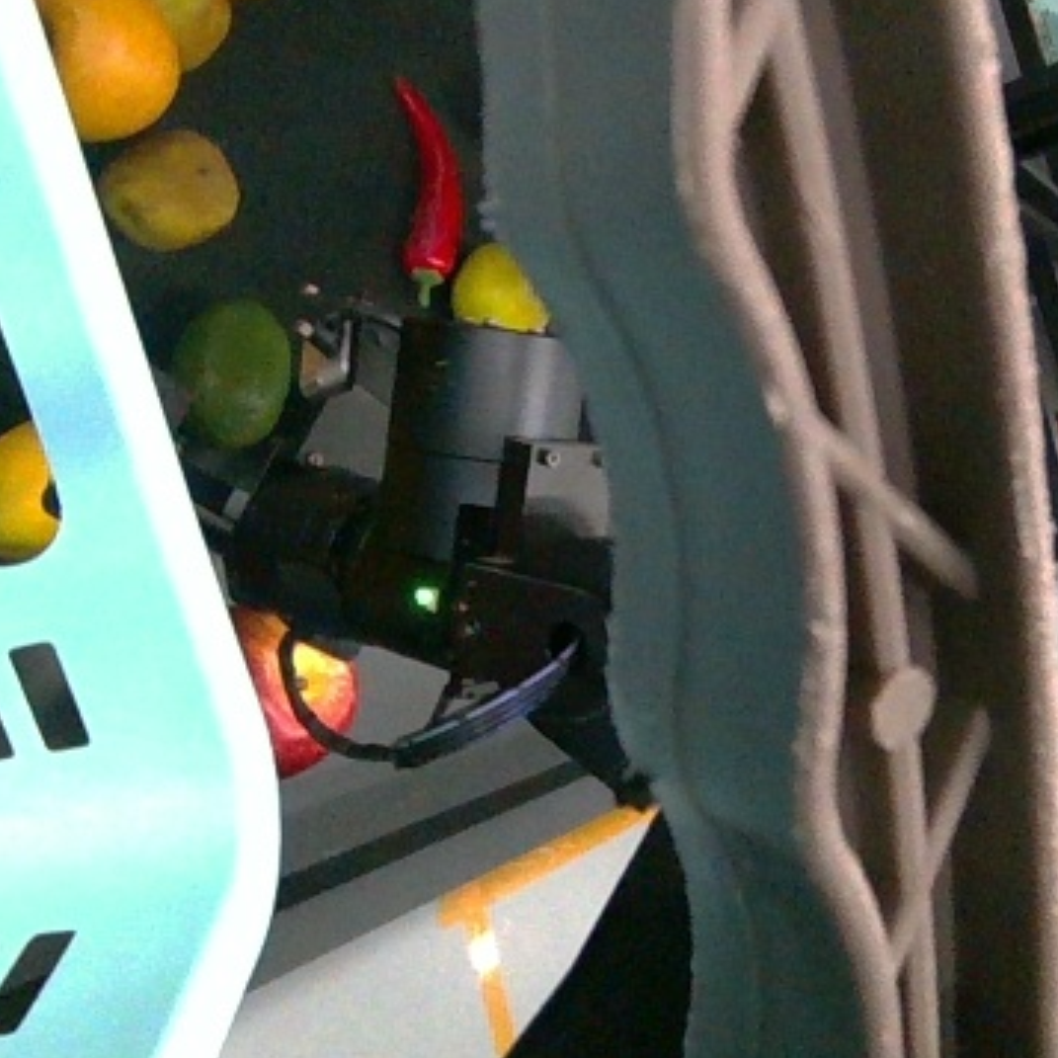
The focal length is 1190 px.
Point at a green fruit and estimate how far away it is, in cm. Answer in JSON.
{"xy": [238, 351], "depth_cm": 55.2}
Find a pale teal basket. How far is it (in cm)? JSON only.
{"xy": [13, 929], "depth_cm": 21.9}
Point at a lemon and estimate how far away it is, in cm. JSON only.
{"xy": [493, 294], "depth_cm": 74.0}
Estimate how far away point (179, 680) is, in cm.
22.0
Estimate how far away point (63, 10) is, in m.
0.503
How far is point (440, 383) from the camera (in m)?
0.359
